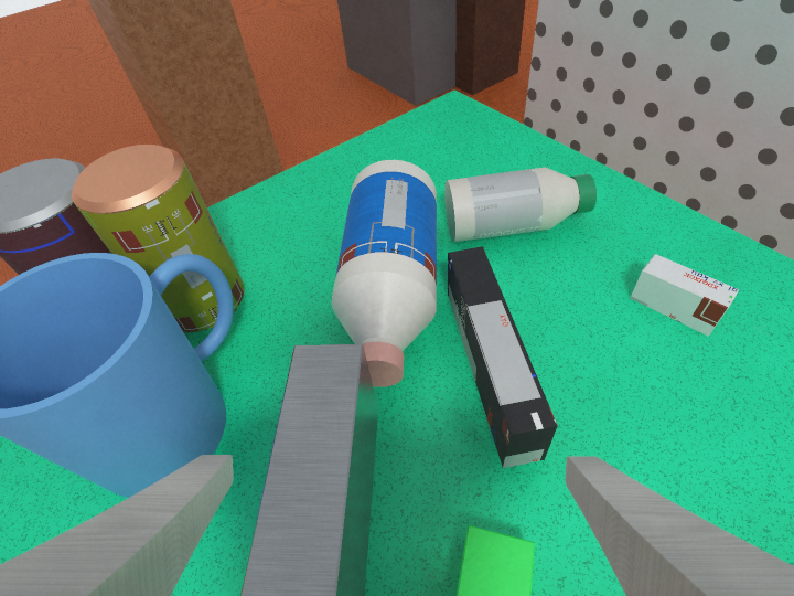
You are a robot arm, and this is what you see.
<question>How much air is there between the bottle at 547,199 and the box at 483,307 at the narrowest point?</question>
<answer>around 40 mm</answer>
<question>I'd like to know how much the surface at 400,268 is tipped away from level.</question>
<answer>around 23 deg</answer>
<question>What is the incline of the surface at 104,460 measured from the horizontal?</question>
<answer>around 87 deg</answer>
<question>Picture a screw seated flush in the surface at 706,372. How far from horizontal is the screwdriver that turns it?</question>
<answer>around 90 deg</answer>
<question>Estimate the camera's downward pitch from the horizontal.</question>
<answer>around 50 deg</answer>
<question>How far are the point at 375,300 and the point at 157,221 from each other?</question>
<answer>around 136 mm</answer>
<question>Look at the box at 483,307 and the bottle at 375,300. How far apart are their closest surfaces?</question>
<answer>around 8 mm</answer>
